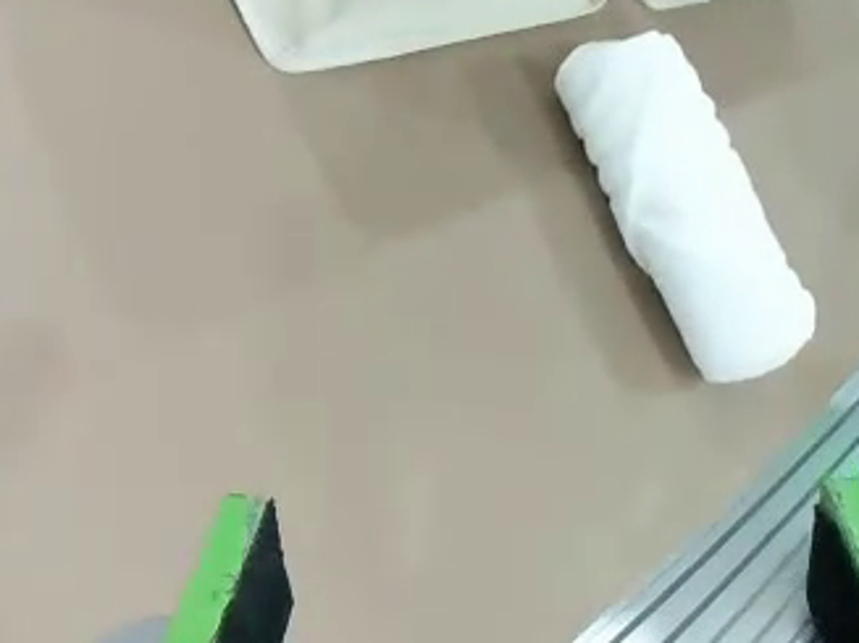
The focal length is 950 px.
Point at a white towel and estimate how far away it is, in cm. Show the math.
Location: (697, 232)
Opposite edges: (603, 43), (769, 371)
Size in pixels = sqrt((769 - 603)^2 + (371 - 43)^2) = 368 px
True size: about 20.7 cm
Depth = focal length * true size / size in pixels = 950 * 20.7 / 368 = 53.4 cm
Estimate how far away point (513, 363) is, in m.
0.479
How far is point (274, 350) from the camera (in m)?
0.397
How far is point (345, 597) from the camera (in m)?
0.374
